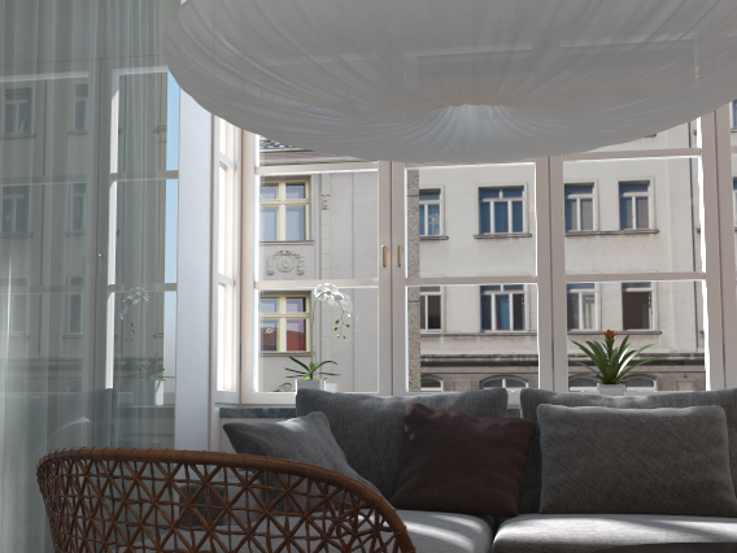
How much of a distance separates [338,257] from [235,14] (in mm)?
61113

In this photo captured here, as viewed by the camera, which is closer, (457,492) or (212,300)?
(457,492)

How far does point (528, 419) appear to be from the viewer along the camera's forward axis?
4364 mm

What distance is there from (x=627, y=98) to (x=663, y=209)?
57434 mm

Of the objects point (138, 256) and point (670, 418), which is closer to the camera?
point (138, 256)

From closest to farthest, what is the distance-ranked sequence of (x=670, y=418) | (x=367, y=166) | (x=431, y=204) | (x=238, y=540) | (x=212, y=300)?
(x=238, y=540) < (x=670, y=418) < (x=212, y=300) < (x=367, y=166) < (x=431, y=204)

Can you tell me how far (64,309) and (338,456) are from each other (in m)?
1.37

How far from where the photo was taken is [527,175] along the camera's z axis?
61.2 metres

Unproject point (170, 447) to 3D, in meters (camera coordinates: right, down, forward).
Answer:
(-0.72, 0.62, 4.13)

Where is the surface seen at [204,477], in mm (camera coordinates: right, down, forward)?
(-185, 226, 1279)

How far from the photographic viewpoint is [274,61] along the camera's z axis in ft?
7.87

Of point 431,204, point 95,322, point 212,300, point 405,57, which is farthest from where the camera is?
point 431,204

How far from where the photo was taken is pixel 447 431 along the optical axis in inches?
166

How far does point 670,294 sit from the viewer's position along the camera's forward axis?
5761cm

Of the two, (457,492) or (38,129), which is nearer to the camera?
(38,129)

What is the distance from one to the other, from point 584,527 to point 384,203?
201 centimetres

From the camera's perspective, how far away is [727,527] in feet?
11.8

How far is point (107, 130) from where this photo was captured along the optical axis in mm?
3562

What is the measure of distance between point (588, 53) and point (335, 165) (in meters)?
2.97

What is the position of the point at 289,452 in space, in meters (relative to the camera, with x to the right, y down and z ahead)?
(-0.28, 0.62, 4.01)

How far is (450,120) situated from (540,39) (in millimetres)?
626

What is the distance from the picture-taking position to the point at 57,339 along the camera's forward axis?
3.14m

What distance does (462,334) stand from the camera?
6166 cm
